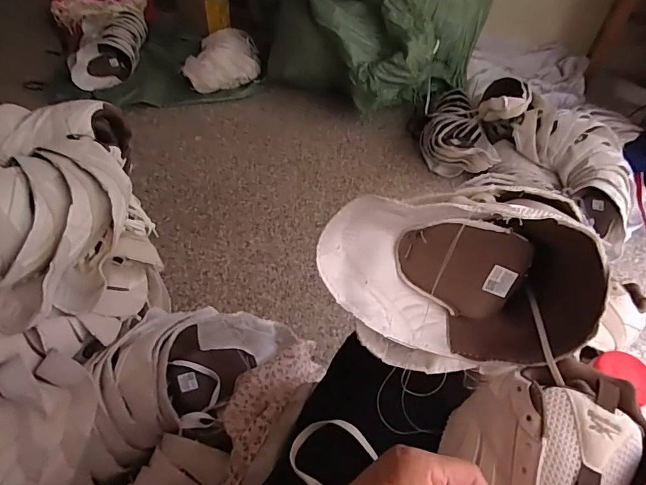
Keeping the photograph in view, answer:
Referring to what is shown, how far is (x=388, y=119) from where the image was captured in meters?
1.449

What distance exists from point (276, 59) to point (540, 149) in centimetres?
88.8

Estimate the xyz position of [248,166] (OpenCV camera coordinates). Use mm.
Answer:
(-216, -220, 1247)

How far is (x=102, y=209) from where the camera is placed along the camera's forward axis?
21.92 inches

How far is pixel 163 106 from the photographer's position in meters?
1.408

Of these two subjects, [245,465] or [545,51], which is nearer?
[245,465]

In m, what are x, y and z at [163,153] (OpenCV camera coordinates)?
(-0.463, -0.260, 1.252)

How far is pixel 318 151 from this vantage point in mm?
1312

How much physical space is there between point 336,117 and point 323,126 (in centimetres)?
6.9

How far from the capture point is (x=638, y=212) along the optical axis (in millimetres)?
1151

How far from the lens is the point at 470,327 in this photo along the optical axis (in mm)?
392

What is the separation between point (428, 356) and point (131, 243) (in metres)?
0.471

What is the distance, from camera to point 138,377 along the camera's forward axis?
54.7 cm

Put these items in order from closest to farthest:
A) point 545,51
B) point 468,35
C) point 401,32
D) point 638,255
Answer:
point 638,255 → point 401,32 → point 468,35 → point 545,51

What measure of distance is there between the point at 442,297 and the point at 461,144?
95.3 centimetres

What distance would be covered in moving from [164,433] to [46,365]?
164 mm

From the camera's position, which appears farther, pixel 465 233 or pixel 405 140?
pixel 405 140

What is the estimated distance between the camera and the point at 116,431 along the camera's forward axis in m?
0.521

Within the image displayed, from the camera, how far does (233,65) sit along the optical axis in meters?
1.465

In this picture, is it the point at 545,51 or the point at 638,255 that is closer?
the point at 638,255

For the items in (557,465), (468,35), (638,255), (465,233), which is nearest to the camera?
(557,465)

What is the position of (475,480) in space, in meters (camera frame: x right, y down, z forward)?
(0.104, 0.163, 0.295)

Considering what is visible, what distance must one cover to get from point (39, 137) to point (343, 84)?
101.0cm
